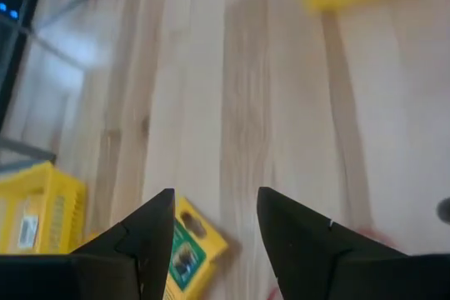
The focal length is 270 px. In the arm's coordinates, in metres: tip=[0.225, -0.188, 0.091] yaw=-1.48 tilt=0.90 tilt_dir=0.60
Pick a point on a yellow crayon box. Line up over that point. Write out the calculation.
Yellow crayon box: at (198, 244)
Going straight down, the gripper lands at: (286, 229)
Gap right in the image ≈ -0.063 m
Gap up in the image ≈ -0.008 m
Image right, in the arm's axes = (cos(yaw), sin(yaw)) = (cos(-1.48), sin(-1.48)) = (0.091, -0.996)
Image up, in the arm's axes = (-sin(yaw), cos(yaw)) = (0.996, 0.091)
Move = gap right × image right + gap up × image up = -0.063 × (0.091, -0.996) + (-0.008) × (0.996, 0.091) = (-0.014, 0.062) m
New position = tip + move = (0.225, -0.188) + (-0.014, 0.062) = (0.211, -0.126) m
Distance to move = √((-0.014)² + 0.062²) = 0.064 m
Lined up before moving (within 0.02 m)? 0.064 ≥ 0.02, so no
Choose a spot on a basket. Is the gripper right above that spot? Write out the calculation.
Basket: at (32, 211)
Going straight down, the gripper lands at: (286, 229)
Gap right in the image ≈ -0.324 m
Gap up in the image ≈ 0.044 m
Image right, in the arm's axes = (cos(yaw), sin(yaw)) = (cos(-1.48), sin(-1.48)) = (0.091, -0.996)
Image up, in the arm's axes = (-sin(yaw), cos(yaw)) = (0.996, 0.091)
Move = gap right × image right + gap up × image up = -0.324 × (0.091, -0.996) + 0.044 × (0.996, 0.091) = (0.014, 0.327) m
New position = tip + move = (0.225, -0.188) + (0.014, 0.327) = (0.239, 0.139) m
Distance to move = √(0.014² + 0.327²) = 0.327 m
Lined up (within 0.02 m)? 0.327 ≥ 0.02, so no
